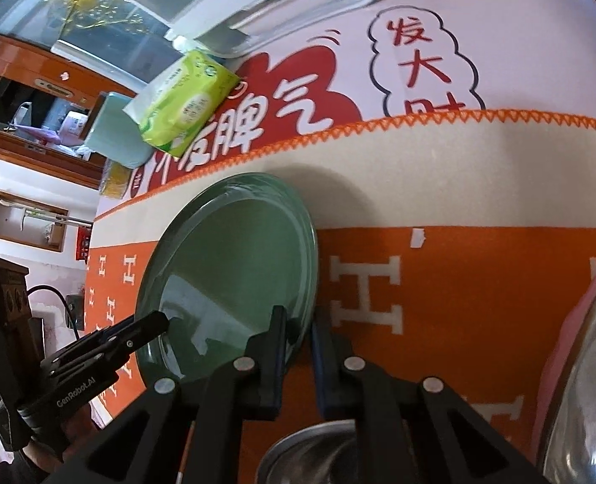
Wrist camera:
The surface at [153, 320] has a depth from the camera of 17 centimetres.
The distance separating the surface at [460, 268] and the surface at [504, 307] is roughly 4 centimetres.
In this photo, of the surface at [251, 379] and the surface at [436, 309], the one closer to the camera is the surface at [251, 379].
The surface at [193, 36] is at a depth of 23 centimetres.
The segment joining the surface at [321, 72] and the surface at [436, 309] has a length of 22 centimetres.
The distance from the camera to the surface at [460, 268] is 12 centimetres.
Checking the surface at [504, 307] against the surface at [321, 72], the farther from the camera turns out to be the surface at [321, 72].
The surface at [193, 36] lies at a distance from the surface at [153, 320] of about 33 centimetres.
